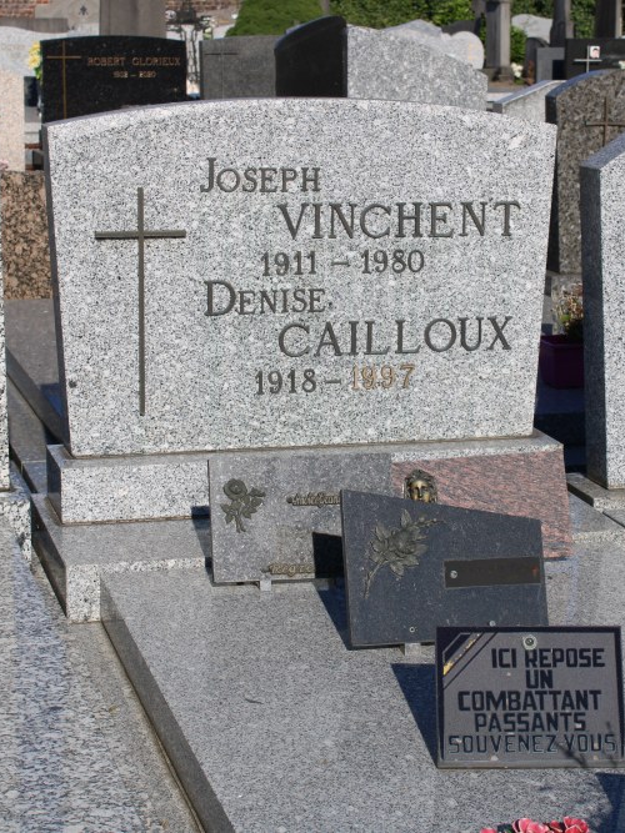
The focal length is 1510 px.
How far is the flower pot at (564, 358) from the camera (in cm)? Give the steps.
Endpoints: (560, 334), (560, 389)
Physical size ≈ 24.0 cm
Apparent size = 389 - 334 = 55 px
Depth = focal length · physical size / apparent size = 1510 · 24.0 / 55 = 658.9 cm
